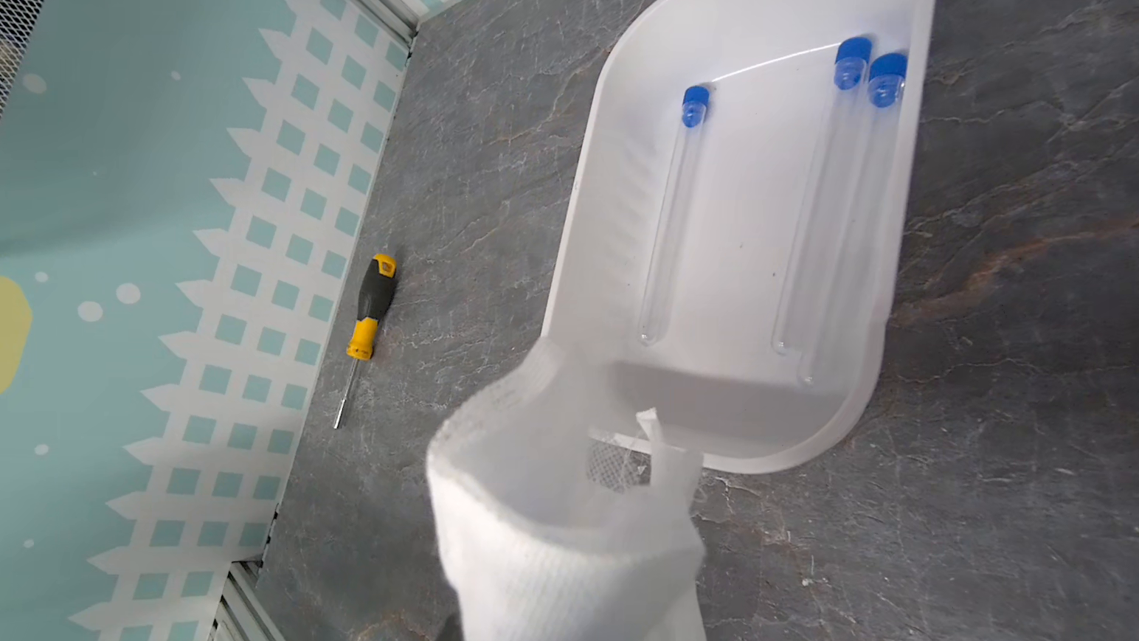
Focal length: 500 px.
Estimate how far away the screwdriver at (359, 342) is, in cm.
52.5
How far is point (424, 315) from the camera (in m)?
0.496
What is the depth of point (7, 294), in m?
0.474
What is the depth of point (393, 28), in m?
0.703
